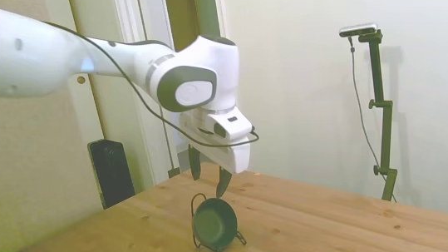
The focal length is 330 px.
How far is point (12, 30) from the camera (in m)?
0.389
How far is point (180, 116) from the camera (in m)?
0.743
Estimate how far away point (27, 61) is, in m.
0.397
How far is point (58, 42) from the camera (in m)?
0.430
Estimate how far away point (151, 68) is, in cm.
56.9
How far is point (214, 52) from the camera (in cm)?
58.3
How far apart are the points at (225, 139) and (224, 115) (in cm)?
4.8
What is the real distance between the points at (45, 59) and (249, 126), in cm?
36.0
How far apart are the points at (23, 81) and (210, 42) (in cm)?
28.9
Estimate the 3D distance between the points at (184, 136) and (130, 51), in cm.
23.1
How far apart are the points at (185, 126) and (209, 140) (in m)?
0.083
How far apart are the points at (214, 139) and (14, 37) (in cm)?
38.2
